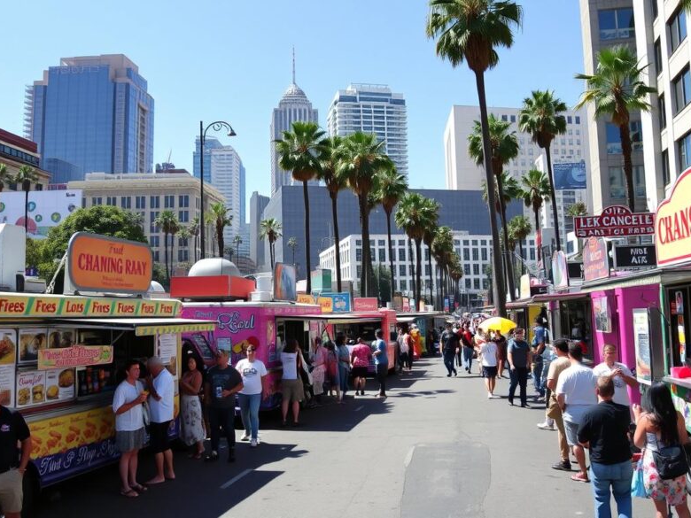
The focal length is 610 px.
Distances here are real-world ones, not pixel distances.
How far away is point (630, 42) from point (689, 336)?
1546 inches

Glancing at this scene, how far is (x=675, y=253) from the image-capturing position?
844cm

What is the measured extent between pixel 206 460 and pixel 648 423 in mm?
7173

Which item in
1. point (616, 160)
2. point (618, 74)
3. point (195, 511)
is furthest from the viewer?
point (616, 160)

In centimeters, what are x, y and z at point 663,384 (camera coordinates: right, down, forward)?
(269, 107, 503)

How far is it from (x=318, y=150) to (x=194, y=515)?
27.5m

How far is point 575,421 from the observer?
7.44 m

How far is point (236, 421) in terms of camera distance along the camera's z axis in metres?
14.0

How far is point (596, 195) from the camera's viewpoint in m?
40.0

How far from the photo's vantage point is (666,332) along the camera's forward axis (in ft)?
28.7

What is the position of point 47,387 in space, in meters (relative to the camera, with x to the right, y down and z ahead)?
(-3.82, 1.65, 8.00)

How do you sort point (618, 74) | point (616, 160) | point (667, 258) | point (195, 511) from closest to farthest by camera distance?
point (195, 511) < point (667, 258) < point (618, 74) < point (616, 160)

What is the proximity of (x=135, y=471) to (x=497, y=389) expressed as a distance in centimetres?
1276

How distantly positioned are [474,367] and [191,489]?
71.6 feet

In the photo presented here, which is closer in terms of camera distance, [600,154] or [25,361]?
[25,361]

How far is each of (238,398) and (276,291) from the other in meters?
5.86

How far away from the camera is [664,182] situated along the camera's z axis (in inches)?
1093

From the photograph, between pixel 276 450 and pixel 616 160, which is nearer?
pixel 276 450

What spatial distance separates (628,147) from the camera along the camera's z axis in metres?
22.3

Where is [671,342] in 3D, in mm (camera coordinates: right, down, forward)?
(4914, 1254, 8935)

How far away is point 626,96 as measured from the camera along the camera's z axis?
2162 centimetres

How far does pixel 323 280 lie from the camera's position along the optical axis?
46.3m

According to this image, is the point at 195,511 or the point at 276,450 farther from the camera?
the point at 276,450
